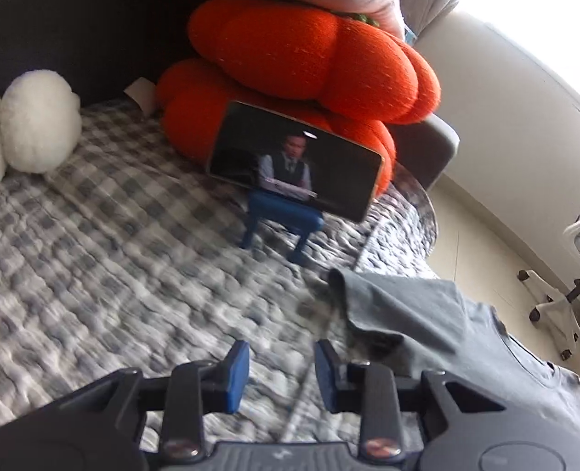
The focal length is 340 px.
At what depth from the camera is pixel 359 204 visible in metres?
0.326

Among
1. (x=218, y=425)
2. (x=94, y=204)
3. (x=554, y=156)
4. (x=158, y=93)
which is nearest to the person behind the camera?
(x=218, y=425)

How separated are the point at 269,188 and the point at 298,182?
27mm

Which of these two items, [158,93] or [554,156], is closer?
[158,93]

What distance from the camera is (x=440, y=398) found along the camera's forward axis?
72mm

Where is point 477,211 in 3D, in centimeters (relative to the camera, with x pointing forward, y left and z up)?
(189.2, -115.1, 17.0)

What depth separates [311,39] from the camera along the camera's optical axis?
12.19 inches

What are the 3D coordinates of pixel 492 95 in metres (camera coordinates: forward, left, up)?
(1.589, -1.138, 0.817)

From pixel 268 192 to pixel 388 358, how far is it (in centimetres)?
17.9

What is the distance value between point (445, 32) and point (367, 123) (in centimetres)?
165.5

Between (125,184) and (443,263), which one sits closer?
(125,184)

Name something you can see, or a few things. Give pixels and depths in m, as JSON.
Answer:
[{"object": "white plush", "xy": [11, 128], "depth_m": 0.221}, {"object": "blue stand", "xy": [285, 210], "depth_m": 0.303}]

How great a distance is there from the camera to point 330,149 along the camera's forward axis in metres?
0.313

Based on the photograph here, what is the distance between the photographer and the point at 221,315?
259 millimetres

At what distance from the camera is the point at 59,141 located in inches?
10.63

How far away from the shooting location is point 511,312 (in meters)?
1.281

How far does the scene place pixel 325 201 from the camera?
320mm

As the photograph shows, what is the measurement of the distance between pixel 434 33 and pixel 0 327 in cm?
212.3
